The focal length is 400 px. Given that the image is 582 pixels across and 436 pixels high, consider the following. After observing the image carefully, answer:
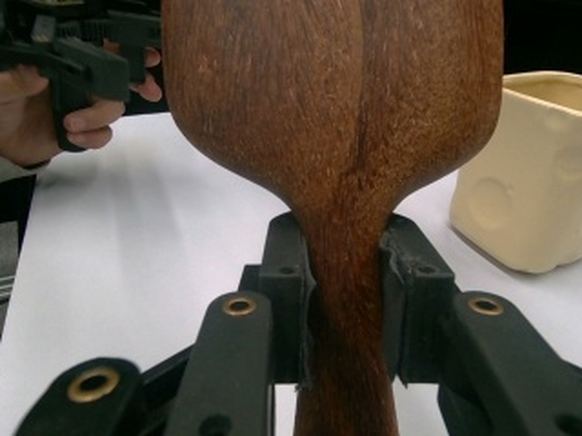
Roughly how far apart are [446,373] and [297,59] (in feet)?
0.224

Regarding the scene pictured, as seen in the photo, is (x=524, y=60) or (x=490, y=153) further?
(x=524, y=60)

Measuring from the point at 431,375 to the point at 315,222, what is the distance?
37 millimetres

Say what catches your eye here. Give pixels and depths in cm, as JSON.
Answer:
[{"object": "hairbrush", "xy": [339, 137], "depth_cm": 8.5}, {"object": "cup", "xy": [559, 173], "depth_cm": 20.7}]

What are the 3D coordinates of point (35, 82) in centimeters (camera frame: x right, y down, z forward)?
(-15.1, -8.0, 23.7)

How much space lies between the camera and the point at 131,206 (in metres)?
0.319

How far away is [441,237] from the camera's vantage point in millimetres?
289

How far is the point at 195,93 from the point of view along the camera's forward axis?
8.7 cm

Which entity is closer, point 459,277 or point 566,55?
point 459,277

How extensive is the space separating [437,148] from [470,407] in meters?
0.052

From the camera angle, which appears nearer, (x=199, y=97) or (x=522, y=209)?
(x=199, y=97)

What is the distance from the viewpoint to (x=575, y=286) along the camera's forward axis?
0.247 metres

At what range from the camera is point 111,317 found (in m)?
0.224

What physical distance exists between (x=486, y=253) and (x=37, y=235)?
319 mm

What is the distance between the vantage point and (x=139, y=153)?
0.396 meters

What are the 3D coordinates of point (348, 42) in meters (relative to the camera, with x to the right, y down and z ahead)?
(0.012, -0.037, 0.082)

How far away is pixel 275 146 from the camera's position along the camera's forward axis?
0.086 m

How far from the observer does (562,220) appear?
222 millimetres
